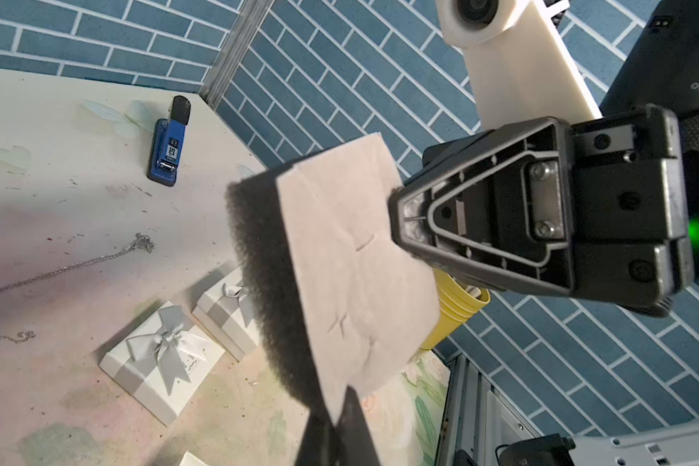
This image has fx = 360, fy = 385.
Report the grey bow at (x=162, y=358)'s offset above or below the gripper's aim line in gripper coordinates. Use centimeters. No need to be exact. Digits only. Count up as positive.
-17
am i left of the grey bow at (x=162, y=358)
no
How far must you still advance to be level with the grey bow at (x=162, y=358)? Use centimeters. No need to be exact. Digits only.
15
